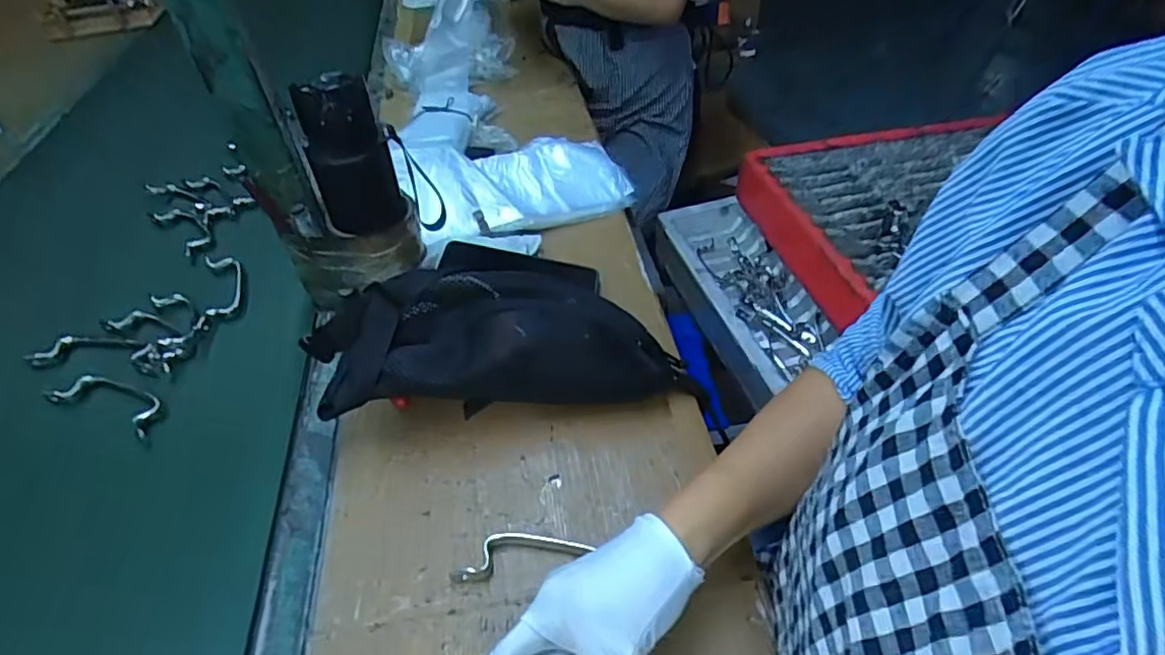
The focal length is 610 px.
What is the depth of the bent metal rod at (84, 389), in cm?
56.9
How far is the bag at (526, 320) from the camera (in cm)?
54.6
